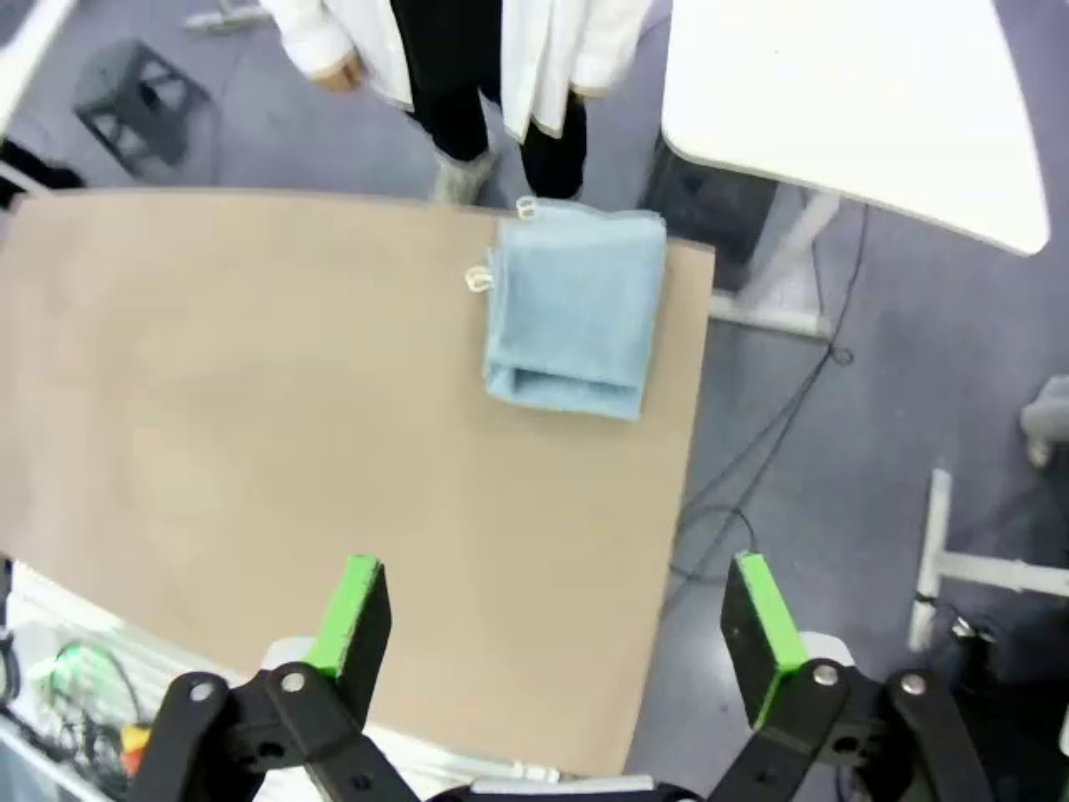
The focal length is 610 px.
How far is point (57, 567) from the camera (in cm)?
66.4
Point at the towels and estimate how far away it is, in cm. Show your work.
Pixel: (575, 313)
Opposite edges: (488, 297), (656, 318)
Size in pixels = √((656 − 488)² + (318 − 297)²) = 169 px
Physical size ≈ 18.0 cm
Depth = focal length × physical size / size in pixels = 610 × 18.0 / 169 = 65.0 cm
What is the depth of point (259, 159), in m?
1.723
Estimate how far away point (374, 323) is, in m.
0.672
